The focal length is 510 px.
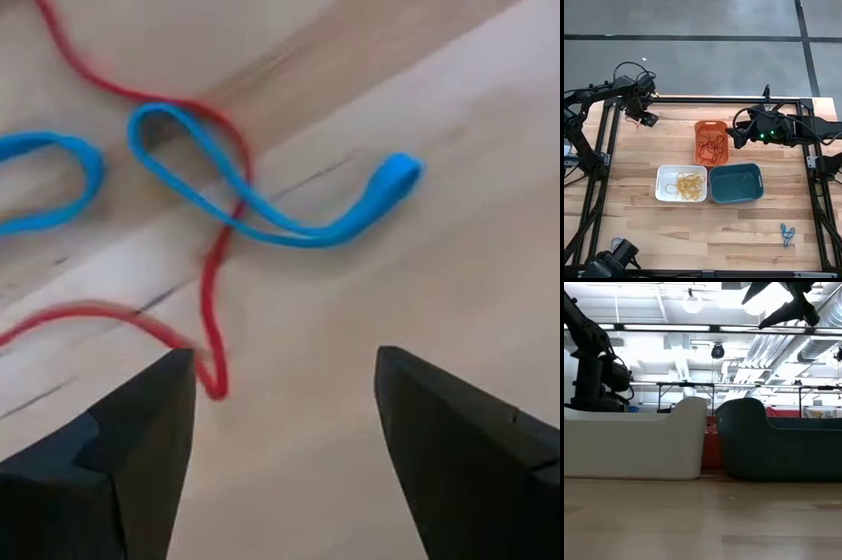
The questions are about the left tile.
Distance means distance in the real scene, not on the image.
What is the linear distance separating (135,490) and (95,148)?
8.8 cm

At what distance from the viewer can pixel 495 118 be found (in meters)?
0.129

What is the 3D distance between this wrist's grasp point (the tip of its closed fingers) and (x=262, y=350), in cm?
4.0

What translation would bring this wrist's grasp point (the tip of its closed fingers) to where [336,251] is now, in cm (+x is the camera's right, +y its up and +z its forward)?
(1.3, 2.8, 2.9)

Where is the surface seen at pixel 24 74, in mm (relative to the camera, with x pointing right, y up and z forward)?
(-60, 48, 114)

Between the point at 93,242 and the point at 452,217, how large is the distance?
0.316 ft

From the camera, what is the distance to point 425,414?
0.084 metres

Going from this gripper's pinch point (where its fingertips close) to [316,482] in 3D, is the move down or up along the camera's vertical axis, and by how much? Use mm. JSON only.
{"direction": "down", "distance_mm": 49}

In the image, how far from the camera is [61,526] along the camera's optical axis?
44 millimetres

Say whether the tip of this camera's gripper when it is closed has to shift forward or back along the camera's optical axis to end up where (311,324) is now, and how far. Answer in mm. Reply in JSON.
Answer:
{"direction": "forward", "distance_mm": 38}

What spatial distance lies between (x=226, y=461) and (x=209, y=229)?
0.262 ft

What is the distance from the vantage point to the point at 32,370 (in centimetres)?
14.5

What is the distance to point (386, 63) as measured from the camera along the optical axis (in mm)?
121

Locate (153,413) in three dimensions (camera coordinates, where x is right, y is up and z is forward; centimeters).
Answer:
(-1.9, -1.9, 7.2)

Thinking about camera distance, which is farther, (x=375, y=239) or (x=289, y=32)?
(x=375, y=239)

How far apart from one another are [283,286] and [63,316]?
0.063 m

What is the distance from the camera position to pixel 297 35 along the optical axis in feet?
0.384

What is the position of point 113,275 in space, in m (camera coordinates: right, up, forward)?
(-0.046, 0.001, 0.136)

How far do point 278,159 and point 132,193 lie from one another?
1.50 inches

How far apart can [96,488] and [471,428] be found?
5.0cm

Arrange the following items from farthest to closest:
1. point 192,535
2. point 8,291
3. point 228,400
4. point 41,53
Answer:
point 192,535, point 228,400, point 8,291, point 41,53

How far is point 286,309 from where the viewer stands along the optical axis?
0.475 feet

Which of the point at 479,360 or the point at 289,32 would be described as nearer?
the point at 289,32

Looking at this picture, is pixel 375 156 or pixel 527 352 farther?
pixel 527 352

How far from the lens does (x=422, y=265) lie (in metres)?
0.143

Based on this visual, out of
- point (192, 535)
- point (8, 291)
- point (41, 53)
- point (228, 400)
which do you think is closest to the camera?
point (41, 53)

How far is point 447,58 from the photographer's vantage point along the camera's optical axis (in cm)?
12.2
